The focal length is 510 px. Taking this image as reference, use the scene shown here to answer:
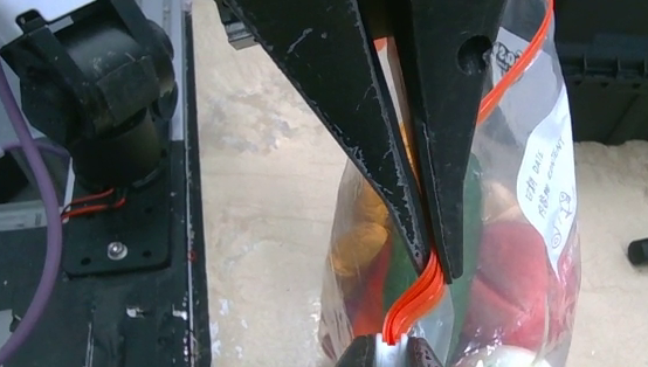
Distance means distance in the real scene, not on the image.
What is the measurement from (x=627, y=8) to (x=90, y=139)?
1.341ft

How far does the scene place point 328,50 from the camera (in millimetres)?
97

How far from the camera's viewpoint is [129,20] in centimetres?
34.5

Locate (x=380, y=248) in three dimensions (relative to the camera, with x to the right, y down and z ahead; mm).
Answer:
(24, 28, 214)

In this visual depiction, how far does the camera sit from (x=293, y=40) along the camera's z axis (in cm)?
9.4

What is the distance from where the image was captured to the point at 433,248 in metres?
0.14

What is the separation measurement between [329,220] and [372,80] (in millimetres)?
328

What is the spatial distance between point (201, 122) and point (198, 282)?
169mm

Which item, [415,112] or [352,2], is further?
[415,112]

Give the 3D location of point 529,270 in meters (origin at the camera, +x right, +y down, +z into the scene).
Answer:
(0.089, 0.038, 0.208)

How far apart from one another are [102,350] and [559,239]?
0.30m

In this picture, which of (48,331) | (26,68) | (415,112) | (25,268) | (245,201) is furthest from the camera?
(245,201)

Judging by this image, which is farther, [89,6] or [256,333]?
[256,333]

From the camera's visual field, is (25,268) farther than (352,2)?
Yes

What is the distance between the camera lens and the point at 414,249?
0.464 ft

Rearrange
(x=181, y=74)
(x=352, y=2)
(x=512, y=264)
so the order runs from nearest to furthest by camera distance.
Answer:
(x=352, y=2), (x=512, y=264), (x=181, y=74)

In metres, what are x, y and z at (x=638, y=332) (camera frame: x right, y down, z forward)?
(0.249, 0.118, 0.363)

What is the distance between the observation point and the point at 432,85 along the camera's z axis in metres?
0.11

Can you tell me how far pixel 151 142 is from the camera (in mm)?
416

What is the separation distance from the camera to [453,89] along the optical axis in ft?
0.36

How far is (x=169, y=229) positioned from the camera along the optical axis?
0.41m

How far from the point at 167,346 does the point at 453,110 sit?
307 mm

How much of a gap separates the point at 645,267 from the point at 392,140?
0.40 metres
